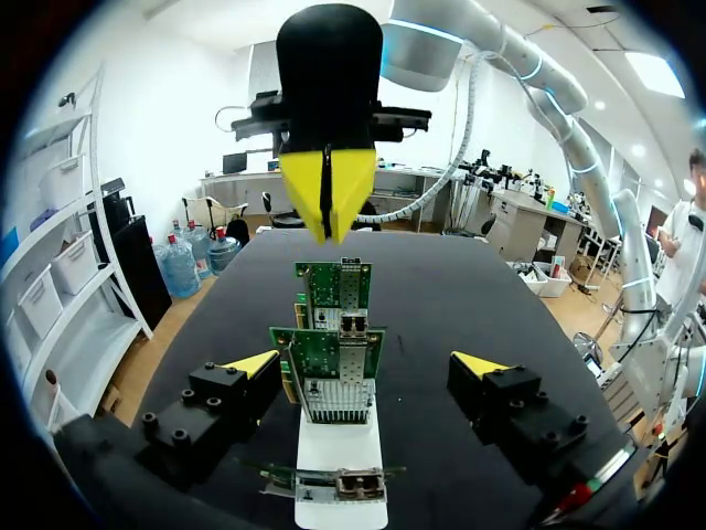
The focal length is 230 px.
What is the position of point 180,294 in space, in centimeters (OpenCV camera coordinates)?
(-141.7, 18.8, 137.3)

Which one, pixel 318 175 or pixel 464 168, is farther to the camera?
pixel 464 168

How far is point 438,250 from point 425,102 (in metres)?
2.650

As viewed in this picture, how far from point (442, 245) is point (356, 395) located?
0.525 metres

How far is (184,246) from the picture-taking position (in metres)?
1.341

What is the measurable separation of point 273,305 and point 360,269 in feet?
0.768

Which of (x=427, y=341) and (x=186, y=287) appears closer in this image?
(x=427, y=341)

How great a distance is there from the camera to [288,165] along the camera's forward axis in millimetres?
104

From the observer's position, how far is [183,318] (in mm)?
1219

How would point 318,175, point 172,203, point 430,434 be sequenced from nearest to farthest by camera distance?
point 318,175 < point 430,434 < point 172,203

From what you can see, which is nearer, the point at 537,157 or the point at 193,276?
the point at 193,276

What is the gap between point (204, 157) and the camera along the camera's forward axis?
1.979 m

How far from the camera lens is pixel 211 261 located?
1.365m

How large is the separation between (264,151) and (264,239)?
2643mm

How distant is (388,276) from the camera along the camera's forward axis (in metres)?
0.460

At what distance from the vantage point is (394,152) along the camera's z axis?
256.4 cm

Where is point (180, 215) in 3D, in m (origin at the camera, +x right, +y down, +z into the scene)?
(-1.867, -0.549, 1.769)

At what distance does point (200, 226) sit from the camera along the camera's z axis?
1.616m

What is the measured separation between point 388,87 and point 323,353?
3.014 meters

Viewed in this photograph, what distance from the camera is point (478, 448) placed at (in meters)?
0.171

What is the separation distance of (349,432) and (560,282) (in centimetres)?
228.8

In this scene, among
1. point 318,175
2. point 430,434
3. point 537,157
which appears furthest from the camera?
point 537,157

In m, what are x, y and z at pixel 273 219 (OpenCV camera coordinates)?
(-0.815, -0.454, 1.935)
